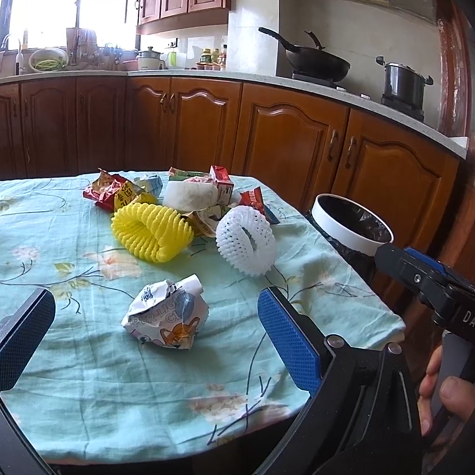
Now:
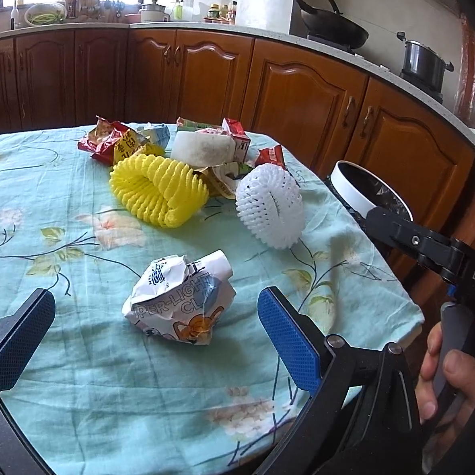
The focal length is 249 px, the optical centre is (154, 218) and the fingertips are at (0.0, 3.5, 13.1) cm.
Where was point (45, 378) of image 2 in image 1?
[58, 376]
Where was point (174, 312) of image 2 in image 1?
[160, 322]
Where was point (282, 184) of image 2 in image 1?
[254, 221]
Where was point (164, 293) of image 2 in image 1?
[152, 307]
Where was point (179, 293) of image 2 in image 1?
[164, 306]
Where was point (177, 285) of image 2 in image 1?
[162, 300]
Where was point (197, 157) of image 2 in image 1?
[184, 203]
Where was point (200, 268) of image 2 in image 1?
[179, 287]
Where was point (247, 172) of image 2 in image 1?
[225, 214]
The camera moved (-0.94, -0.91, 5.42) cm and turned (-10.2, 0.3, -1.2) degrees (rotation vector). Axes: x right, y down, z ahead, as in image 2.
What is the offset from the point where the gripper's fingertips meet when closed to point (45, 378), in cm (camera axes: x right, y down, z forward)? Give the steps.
Match in image 1: (58, 376)
Lens distortion: large, but it mostly cancels out here
Corrected for the turn = (58, 376) rotated by (10.2, -0.3, 1.2) degrees = (62, 318)
Shift in y = 318 − 378 = -60 px
Pixels from centre = 318 − 218 = 100 px
Depth = (focal length × move down − pixels from centre × move ahead) ÷ shift = (249 × (-0.91) − 100 × 5.42) ÷ (-60) = (-226.59 − 542) ÷ (-60) = -768.59 ÷ (-60) = 12.8 cm
Right of the camera ≈ -7.2 cm
Down from the camera ≈ 10.6 cm
From the fingertips = (right, down, depth) − fingertips = (-7.2, 10.6, 12.8) − (0.0, 3.5, 13.1) = (-7.2, 7.1, -0.3) cm
Between the fingers? no
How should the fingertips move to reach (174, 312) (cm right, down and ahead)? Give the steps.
Match in image 1: (160, 322)
Lens distortion: small
Corrected for the turn = (160, 322) rotated by (10.2, -0.3, 1.2) degrees = (157, 273)
Shift in y = 273 − 312 = -39 px
Pixels from centre = 273 − 218 = 55 px
Depth = (focal length × move down − pixels from centre × move ahead) ÷ shift = (249 × (-0.91) − 55 × 5.42) ÷ (-39) = (-226.59 − 298.1) ÷ (-39) = -524.69 ÷ (-39) = 13.5 cm
Right of the camera ≈ 1.2 cm
Down from the camera ≈ 5.4 cm
From the fingertips = (right, down, depth) − fingertips = (1.2, 5.4, 13.5) − (0.0, 3.5, 13.1) = (1.2, 1.9, 0.4) cm
Between the fingers? no
